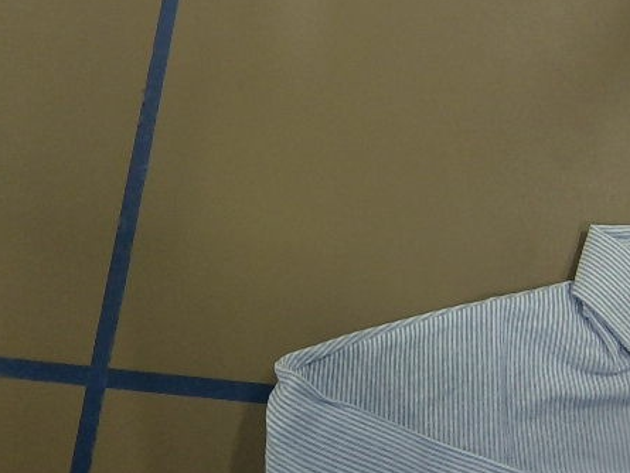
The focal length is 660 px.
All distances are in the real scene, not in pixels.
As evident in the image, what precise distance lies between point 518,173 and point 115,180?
8.97 inches

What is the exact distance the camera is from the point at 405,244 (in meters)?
0.363

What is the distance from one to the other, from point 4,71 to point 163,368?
0.198 m

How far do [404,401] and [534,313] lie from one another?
0.278 feet

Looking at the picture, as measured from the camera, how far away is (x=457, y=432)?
334mm

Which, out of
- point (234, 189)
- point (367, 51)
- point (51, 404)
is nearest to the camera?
point (51, 404)

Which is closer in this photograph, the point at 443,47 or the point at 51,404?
the point at 51,404

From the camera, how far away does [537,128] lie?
1.260ft

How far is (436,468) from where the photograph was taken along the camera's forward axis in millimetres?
318

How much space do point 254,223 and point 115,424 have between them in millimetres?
125

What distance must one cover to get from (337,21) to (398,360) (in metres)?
0.205

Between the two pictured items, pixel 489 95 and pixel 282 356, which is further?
pixel 489 95

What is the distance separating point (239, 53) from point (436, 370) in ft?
0.703

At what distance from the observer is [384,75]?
39.0 centimetres

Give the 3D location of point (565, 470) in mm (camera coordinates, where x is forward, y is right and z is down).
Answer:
(321, 123, 115)

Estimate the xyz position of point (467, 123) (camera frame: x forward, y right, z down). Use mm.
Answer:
(384, 89, -66)

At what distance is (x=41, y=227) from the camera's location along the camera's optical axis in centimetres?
35.9

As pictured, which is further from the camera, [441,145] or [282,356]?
[441,145]

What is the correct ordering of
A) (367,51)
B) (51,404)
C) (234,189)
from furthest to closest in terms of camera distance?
(367,51)
(234,189)
(51,404)

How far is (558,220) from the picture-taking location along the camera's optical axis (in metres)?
0.370

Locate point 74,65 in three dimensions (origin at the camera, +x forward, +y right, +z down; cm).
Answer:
(38.7, -14.0, -10.0)

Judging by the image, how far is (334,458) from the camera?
31.5 centimetres

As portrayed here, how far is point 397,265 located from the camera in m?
0.360
